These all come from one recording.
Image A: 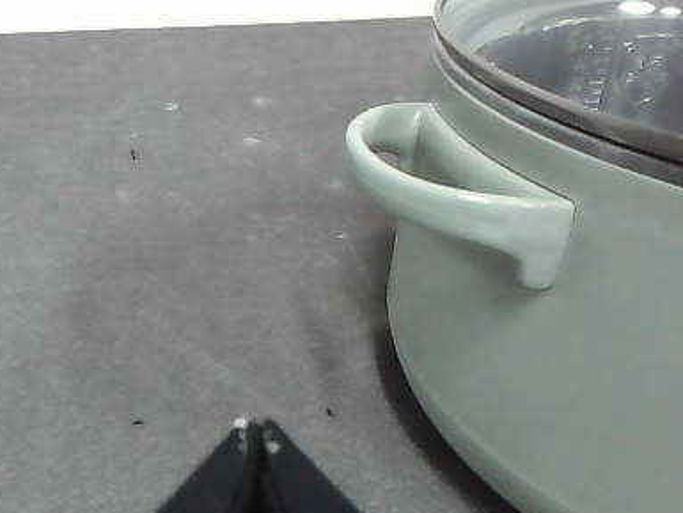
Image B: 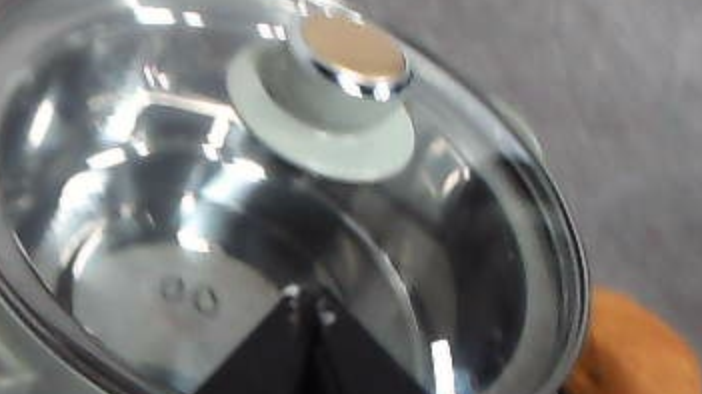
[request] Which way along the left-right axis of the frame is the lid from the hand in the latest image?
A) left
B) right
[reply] A
